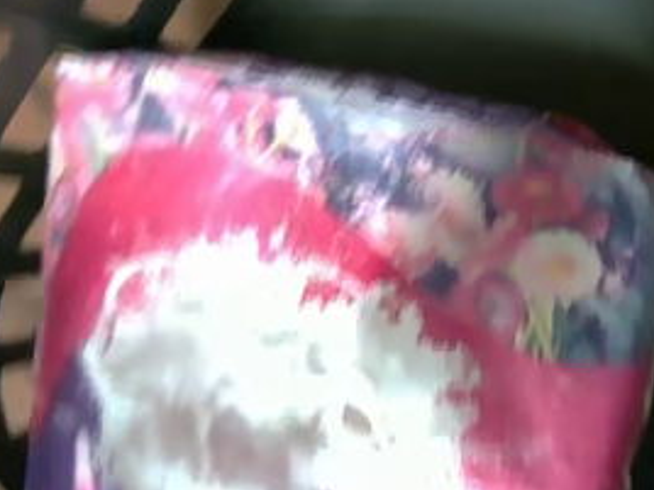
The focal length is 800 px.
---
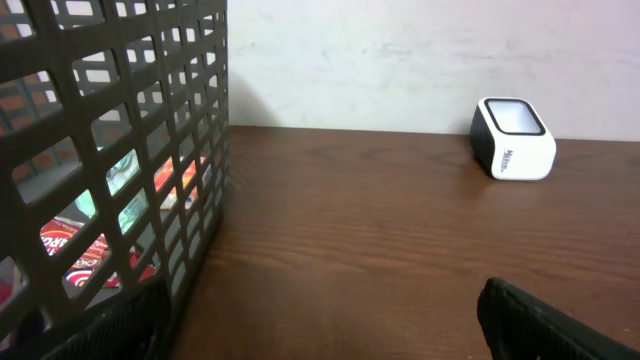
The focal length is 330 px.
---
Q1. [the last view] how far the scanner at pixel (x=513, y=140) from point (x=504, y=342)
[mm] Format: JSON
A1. {"result_mm": 437}

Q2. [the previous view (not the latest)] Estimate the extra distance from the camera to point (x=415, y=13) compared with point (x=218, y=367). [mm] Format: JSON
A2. {"result_mm": 41}

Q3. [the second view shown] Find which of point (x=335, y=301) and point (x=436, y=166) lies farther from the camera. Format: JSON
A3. {"result": "point (x=436, y=166)"}

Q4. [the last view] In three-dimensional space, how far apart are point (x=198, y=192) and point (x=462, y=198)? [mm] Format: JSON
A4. {"result_mm": 331}

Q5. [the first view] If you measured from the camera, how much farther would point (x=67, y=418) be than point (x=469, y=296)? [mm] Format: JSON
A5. {"result_mm": 40}

